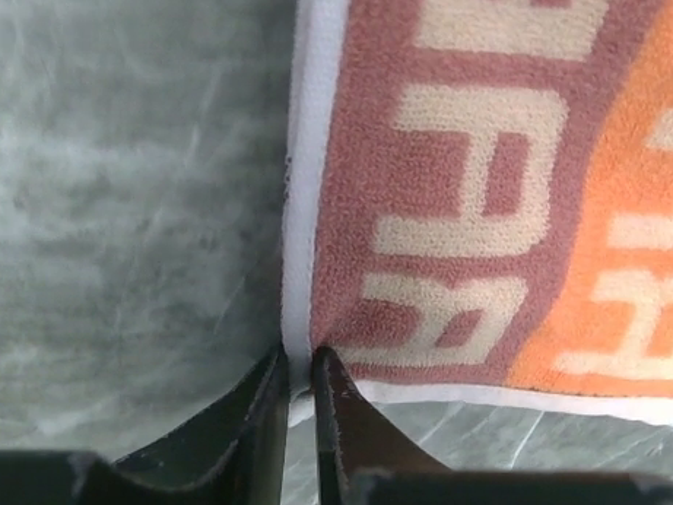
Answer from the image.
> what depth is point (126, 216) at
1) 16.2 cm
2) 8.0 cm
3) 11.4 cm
3
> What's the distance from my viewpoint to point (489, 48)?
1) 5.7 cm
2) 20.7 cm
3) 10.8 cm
3
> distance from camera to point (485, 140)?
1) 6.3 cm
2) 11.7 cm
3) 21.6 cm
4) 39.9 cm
2
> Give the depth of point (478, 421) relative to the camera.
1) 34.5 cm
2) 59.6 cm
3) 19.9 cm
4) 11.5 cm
3
